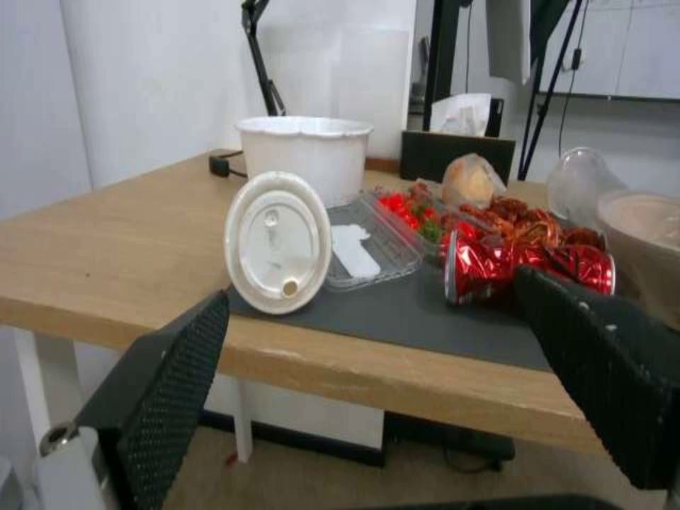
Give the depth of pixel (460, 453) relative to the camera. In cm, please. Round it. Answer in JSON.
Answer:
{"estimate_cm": 115}
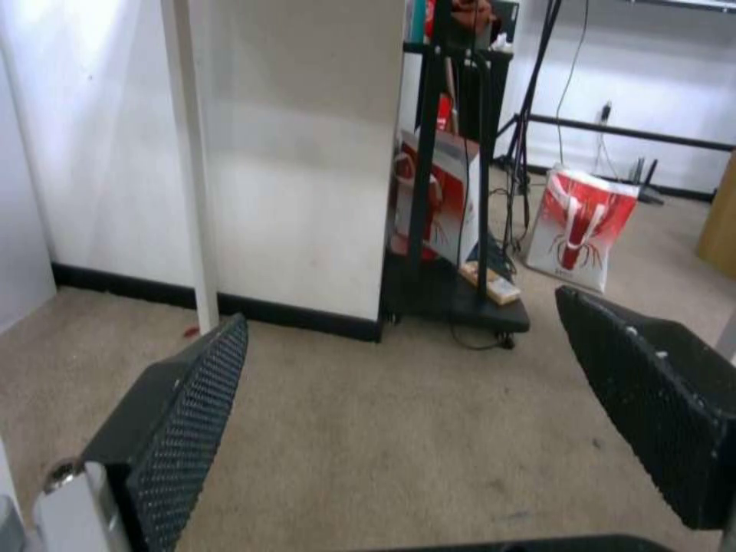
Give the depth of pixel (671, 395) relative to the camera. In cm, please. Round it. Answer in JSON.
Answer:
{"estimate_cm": 7}
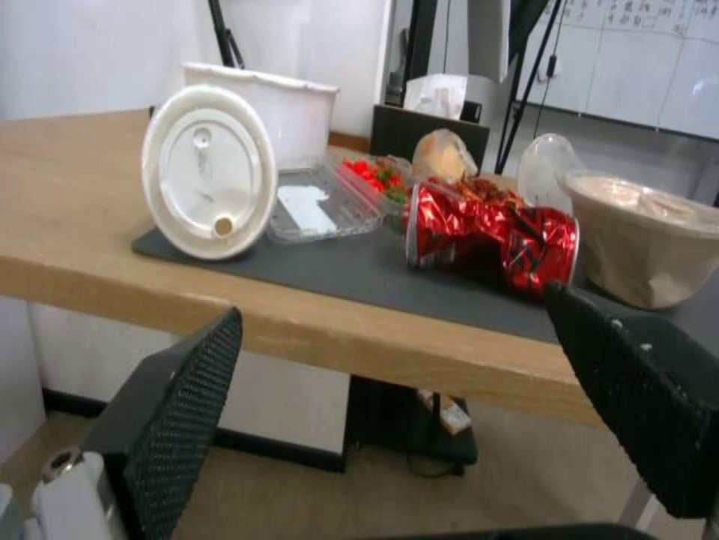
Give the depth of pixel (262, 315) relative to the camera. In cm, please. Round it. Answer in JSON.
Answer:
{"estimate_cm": 21}
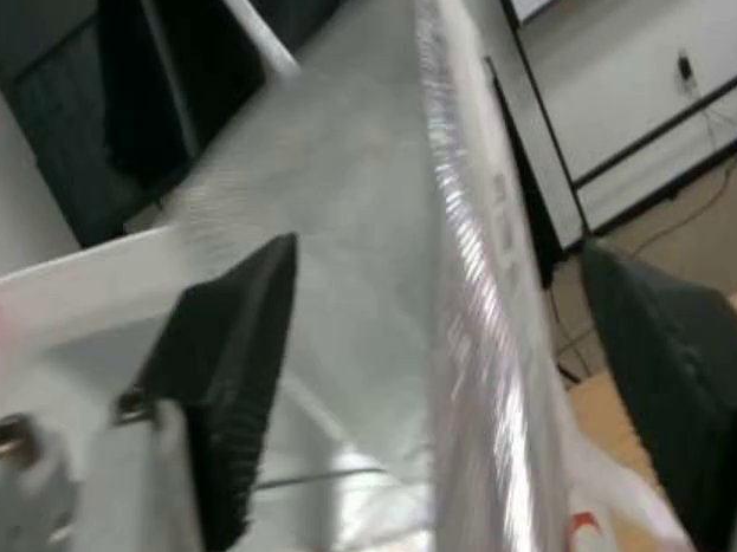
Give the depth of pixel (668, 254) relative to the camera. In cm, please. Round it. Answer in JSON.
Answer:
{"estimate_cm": 229}
